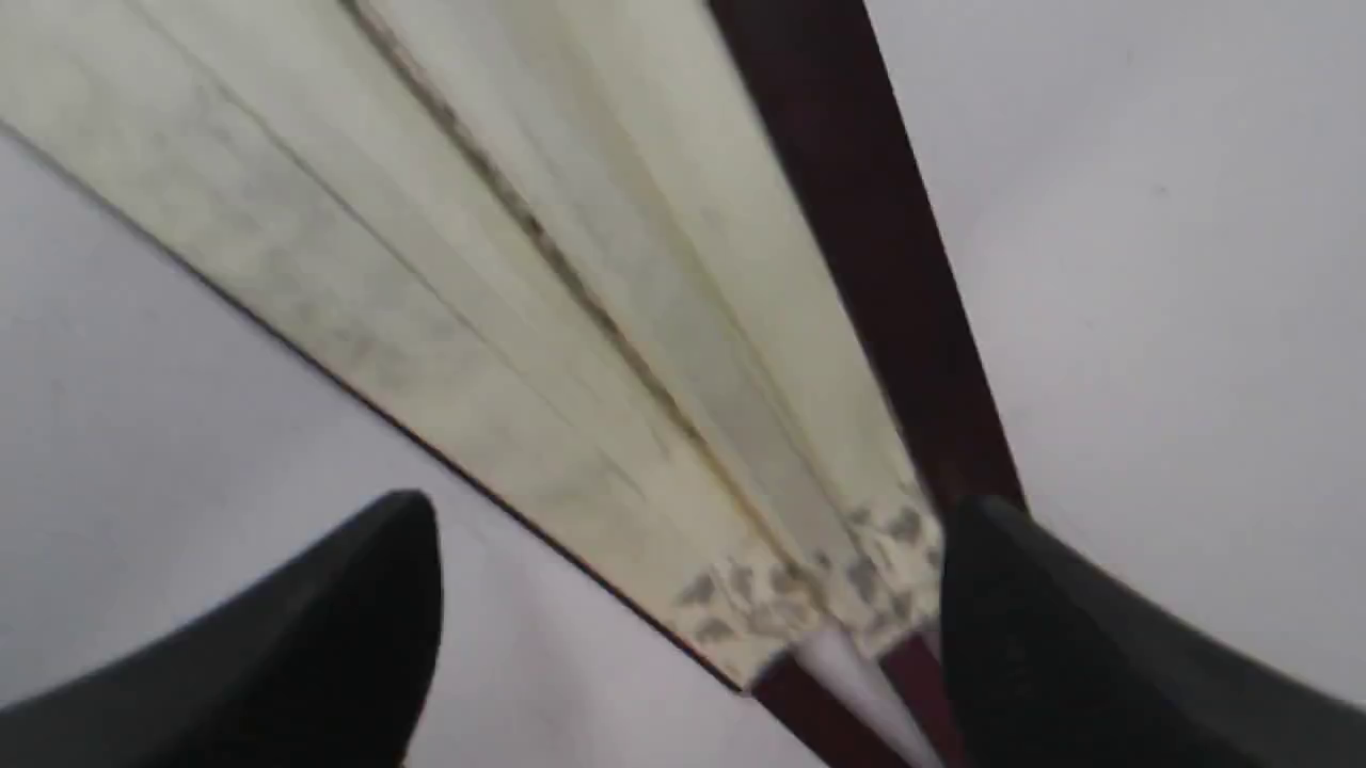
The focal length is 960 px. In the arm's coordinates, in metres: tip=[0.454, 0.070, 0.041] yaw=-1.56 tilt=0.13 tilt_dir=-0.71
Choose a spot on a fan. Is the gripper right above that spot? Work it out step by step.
Fan: at (598, 268)
Where the gripper would land: (663, 430)
Error right in the picture ≈ -0.012 m
Error up in the picture ≈ 0.029 m
Picture right, in the arm's axes = (cos(yaw), sin(yaw)) = (cos(-1.56), sin(-1.56)) = (0.011, -1.000)
Picture up, in the arm's axes = (-sin(yaw), cos(yaw)) = (1.000, 0.011)
Move = error right × picture right + error up × picture up = -0.012 × (0.011, -1.000) + 0.029 × (1.000, 0.011) = (0.029, 0.012) m
Goal = tip + move = (0.454, 0.070) + (0.029, 0.012) = (0.483, 0.082) m
Length of the move = √(0.029² + 0.012²) = 0.031 m
Lined up (within 0.02 m)? 0.031 ≥ 0.02, so no
